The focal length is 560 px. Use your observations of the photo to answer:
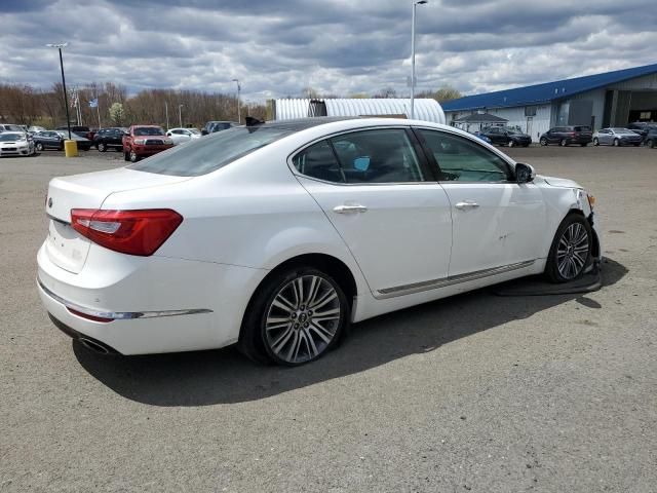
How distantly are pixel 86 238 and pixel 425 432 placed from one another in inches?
84.8

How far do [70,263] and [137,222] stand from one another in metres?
0.59

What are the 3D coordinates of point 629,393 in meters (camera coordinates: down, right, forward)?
(0.88, 1.79, 3.30)

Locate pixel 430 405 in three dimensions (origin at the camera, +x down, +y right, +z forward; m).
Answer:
(0.91, 0.59, 3.20)

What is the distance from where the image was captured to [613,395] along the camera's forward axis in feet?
10.8

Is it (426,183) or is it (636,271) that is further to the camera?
(636,271)

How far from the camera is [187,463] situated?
2676 mm

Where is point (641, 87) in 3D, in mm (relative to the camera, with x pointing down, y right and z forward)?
(-15382, 30315, 53875)

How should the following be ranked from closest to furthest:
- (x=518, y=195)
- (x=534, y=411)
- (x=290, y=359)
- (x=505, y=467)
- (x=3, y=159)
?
(x=505, y=467) → (x=534, y=411) → (x=290, y=359) → (x=518, y=195) → (x=3, y=159)

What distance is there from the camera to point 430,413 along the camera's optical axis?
10.2 ft

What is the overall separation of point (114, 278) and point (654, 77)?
61.5 m

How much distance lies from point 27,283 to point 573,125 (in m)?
50.1

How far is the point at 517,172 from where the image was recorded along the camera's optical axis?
482 cm

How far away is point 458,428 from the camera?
2.95 m

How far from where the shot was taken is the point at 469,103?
254 ft

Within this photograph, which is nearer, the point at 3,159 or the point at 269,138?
the point at 269,138

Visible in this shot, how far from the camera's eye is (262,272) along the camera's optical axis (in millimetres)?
3359

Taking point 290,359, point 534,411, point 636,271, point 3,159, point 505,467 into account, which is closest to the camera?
point 505,467

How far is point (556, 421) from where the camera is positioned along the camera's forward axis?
9.88 feet

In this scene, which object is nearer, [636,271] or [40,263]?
[40,263]

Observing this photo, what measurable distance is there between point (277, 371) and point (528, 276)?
322cm

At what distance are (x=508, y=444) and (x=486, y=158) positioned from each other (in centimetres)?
267

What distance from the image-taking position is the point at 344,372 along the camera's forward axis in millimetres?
3645
